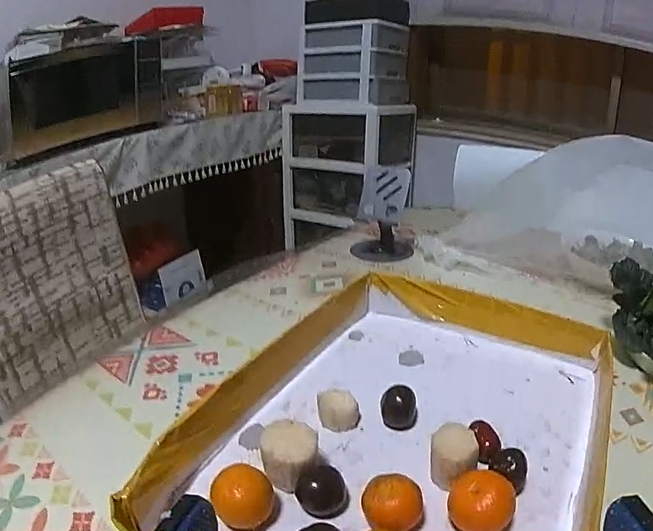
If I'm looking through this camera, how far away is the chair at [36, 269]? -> Approximately 78.2 cm
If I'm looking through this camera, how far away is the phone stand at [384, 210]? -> Approximately 56.8 cm
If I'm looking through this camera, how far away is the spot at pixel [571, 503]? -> Approximately 21.6 cm
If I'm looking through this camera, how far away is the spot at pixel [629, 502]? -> Approximately 7.6 cm
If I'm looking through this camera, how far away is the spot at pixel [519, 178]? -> Approximately 54.5 cm
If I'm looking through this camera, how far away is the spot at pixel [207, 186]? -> Approximately 192.8 cm
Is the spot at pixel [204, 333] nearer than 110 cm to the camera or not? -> Yep
